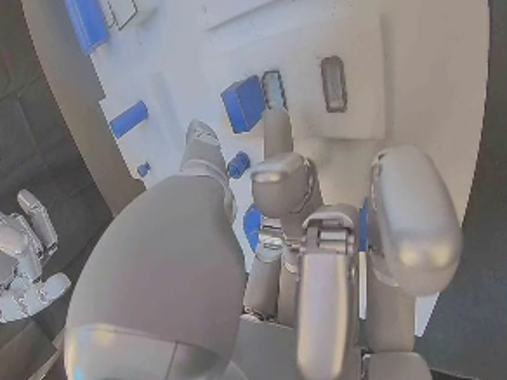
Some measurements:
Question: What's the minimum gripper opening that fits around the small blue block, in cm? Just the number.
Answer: 2.4

